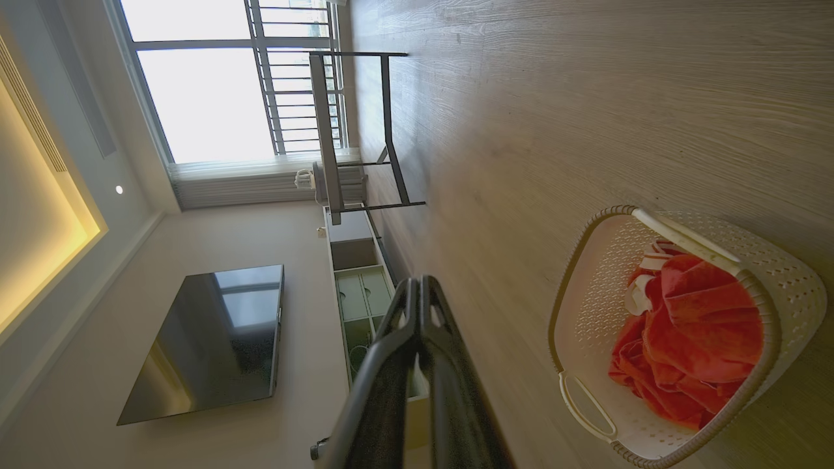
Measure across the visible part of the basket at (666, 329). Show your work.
Actual size ≈ 31.4 cm
Edge pixels: (596, 435), (736, 226)
Apparent size = √((736 − 596)² + (435 − 226)²) = 252 px
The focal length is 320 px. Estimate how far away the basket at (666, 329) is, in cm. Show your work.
Distance from the camera = focal length × actual size ÷ apparent size = 320 × 31.4 ÷ 252 = 39.9 cm
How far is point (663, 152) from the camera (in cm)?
45.6
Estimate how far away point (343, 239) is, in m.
2.29
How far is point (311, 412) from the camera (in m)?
1.62
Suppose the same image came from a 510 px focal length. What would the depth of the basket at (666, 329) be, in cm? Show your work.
Distance from the camera = focal length × actual size ÷ apparent size = 510 × 31.4 ÷ 252 = 63.5 cm
